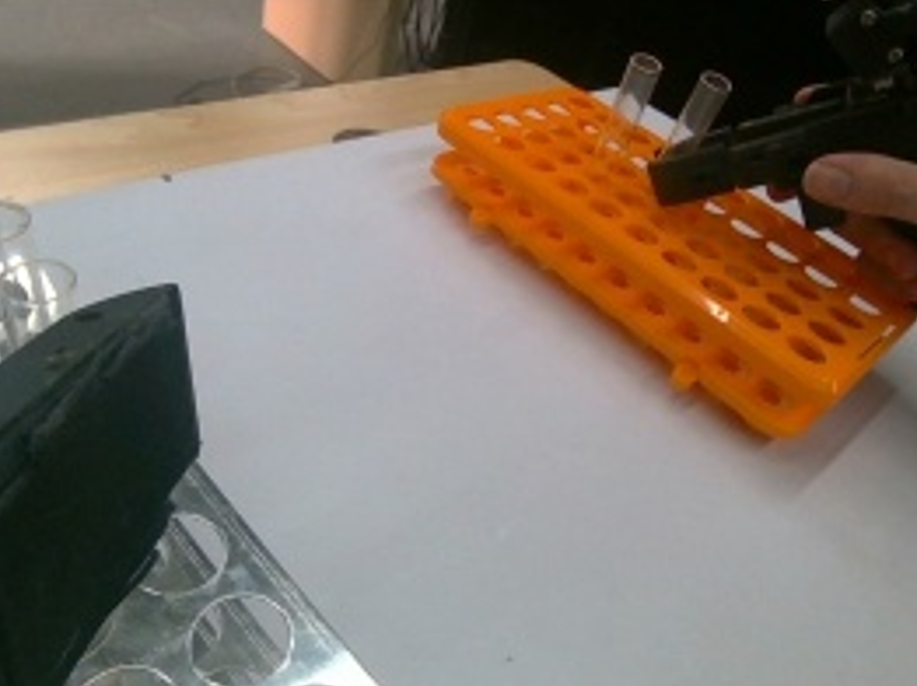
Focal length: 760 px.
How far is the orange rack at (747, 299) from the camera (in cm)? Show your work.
Real size ≈ 23.9 cm
Opposite edges: (443, 118), (858, 380)
Apparent size = √((858 - 443)² + (380 - 118)²) = 491 px
Depth = focal length × real size / apparent size = 760 × 23.9 / 491 = 37.0 cm
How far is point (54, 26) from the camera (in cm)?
194.7
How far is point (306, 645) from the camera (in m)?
0.149
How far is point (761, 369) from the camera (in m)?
0.317
